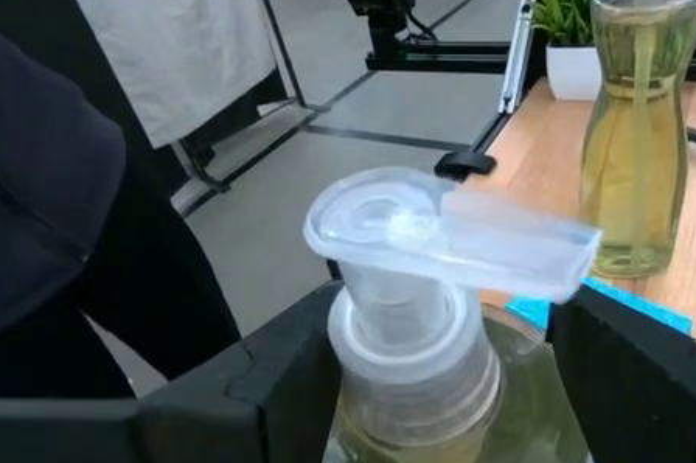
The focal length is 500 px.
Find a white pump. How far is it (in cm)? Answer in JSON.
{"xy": [429, 241], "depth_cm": 9.1}
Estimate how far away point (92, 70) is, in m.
1.914
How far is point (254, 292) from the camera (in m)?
1.737
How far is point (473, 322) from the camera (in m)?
0.096
